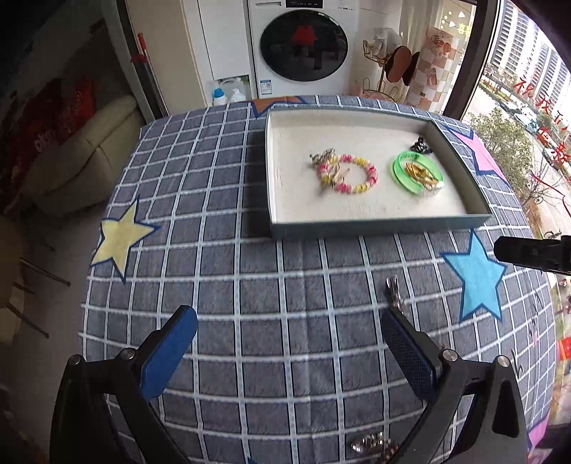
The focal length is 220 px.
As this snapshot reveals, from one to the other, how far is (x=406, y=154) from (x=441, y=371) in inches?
11.61

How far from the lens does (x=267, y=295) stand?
0.20 m

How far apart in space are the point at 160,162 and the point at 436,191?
413 mm

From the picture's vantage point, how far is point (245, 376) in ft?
0.55

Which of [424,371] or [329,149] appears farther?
[329,149]

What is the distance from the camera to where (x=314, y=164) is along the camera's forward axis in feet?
0.88

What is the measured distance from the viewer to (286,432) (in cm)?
14.0

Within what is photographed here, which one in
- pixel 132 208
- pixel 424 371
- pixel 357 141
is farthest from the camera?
pixel 357 141

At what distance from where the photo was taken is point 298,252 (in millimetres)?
219

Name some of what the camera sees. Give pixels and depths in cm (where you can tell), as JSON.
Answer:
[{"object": "blue star", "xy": [474, 275], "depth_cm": 19.7}, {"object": "yellow star", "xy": [119, 237], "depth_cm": 23.5}, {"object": "window", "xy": [528, 107]}, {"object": "washing machine", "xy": [299, 46]}, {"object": "sofa", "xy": [89, 150]}, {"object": "shallow tray", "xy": [378, 226], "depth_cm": 20.4}]

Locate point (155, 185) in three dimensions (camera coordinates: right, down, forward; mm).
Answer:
(-194, -86, 273)

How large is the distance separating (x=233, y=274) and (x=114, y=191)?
0.27 metres

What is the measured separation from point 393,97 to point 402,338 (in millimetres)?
1607

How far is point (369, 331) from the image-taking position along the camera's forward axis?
18.1 cm

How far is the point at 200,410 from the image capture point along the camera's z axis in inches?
5.83

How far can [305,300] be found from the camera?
0.646 feet

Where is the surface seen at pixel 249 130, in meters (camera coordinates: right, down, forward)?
(-0.060, -0.181, 0.315)

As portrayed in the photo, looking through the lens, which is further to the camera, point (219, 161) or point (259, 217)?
point (219, 161)
